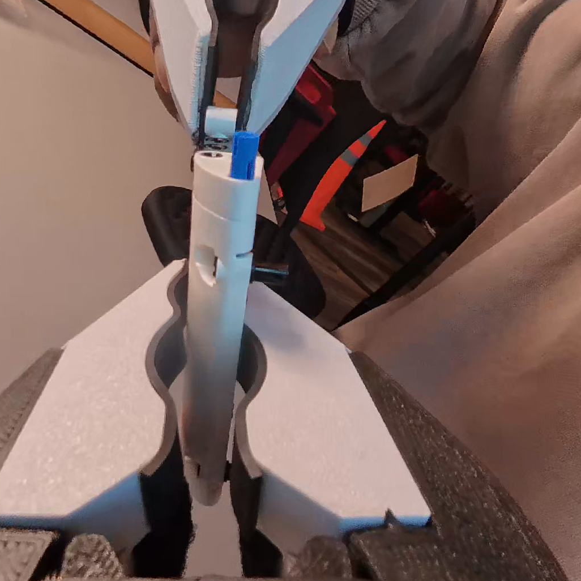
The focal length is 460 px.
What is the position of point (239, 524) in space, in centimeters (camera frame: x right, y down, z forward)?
(-2.7, 11.6, 22.0)

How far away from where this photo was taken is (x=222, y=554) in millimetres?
204

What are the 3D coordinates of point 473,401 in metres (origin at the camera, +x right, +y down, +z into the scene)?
(0.093, 0.061, 0.264)

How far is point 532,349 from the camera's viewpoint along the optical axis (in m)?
0.260

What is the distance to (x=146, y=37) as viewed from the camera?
577mm

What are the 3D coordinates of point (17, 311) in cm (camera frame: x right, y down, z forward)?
(-14.0, 1.1, 21.1)

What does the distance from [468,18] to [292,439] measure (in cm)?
35.5

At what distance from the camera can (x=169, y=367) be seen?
99 mm

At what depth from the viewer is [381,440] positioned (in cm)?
7.9

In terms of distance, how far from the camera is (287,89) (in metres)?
0.129

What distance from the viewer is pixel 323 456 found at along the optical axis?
2.92 inches

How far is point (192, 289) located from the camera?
10.3cm

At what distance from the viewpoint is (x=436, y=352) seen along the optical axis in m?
0.300
